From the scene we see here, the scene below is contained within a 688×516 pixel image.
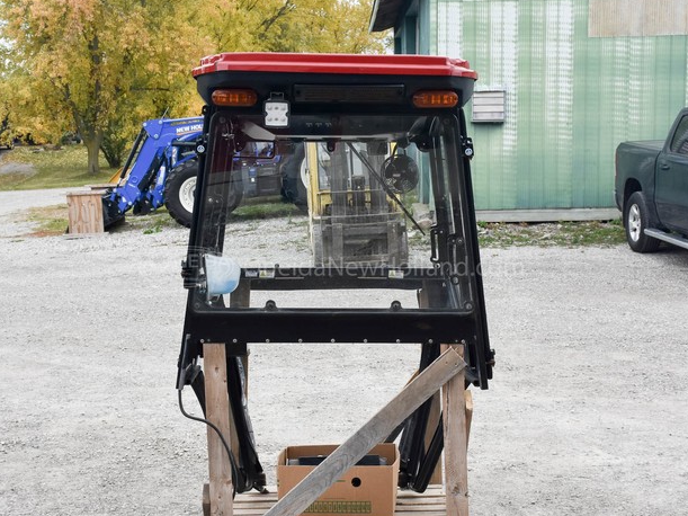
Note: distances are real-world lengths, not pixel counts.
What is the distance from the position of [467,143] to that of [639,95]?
13.1 m

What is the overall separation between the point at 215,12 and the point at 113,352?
27102 mm

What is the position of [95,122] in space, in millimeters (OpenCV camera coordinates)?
(-7961, -4341, 33396)

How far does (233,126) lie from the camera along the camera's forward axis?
4.29m

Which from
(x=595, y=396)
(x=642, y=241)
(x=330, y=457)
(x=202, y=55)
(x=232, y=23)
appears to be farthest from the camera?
(x=232, y=23)

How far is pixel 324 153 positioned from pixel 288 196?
0.99 feet

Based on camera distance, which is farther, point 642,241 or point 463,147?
point 642,241

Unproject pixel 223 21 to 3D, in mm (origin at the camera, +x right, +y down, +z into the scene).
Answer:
(-4255, -8329, 36948)

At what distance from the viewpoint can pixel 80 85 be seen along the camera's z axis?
3156 centimetres

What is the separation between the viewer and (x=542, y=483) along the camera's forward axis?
5.57 m

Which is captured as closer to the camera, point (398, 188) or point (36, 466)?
point (398, 188)

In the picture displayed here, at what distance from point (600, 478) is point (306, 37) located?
126 feet

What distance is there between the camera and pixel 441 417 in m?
4.36

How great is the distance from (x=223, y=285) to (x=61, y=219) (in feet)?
56.9

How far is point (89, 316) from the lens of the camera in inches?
413

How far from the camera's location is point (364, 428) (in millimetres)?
4151

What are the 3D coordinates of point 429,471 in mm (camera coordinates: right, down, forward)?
(390, 972, 4757)

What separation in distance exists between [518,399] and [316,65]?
3.85m

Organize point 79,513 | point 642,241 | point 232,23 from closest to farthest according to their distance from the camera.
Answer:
1. point 79,513
2. point 642,241
3. point 232,23

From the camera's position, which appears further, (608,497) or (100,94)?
(100,94)

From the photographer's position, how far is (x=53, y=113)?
32229 mm

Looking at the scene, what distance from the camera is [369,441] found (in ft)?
13.6

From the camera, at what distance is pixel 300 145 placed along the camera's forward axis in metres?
4.40
